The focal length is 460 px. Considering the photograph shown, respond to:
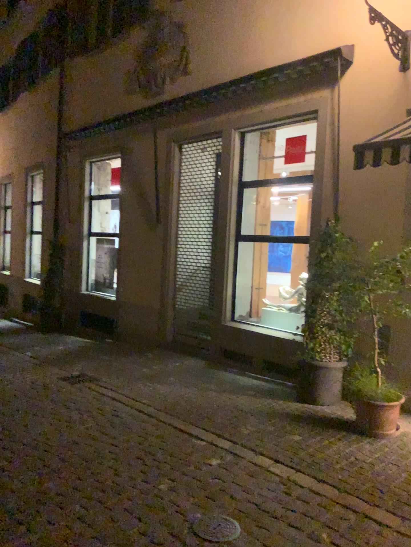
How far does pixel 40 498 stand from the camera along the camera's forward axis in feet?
10.2

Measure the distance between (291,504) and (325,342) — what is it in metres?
1.61

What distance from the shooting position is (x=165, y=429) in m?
4.45

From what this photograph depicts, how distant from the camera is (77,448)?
393cm

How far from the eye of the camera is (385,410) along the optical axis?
4.27 metres

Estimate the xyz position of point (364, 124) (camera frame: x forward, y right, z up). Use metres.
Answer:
(4.19, 1.46, 1.32)

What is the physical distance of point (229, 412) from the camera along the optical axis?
15.9 ft

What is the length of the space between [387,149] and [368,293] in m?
1.36

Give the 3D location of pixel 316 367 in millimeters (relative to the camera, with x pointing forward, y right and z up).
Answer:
(4668, 1144, -1022)

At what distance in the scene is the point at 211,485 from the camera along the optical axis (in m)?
3.41

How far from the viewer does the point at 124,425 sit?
452cm

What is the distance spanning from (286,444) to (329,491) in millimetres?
809

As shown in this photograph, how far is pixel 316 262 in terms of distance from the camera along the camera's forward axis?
470 centimetres

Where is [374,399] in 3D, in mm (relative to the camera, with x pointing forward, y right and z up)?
(4203, 1561, -1216)

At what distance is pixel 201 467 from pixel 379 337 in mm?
2156

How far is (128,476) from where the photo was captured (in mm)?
3488
